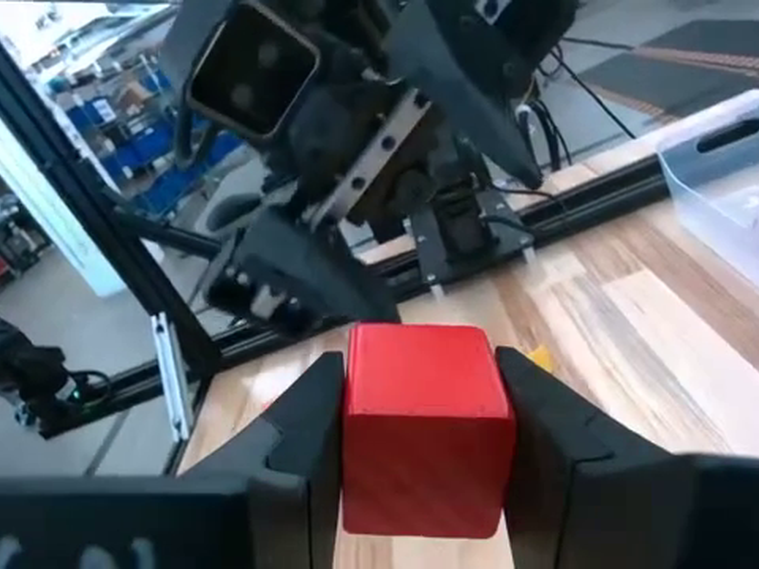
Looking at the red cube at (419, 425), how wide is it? approx. 0.027 metres
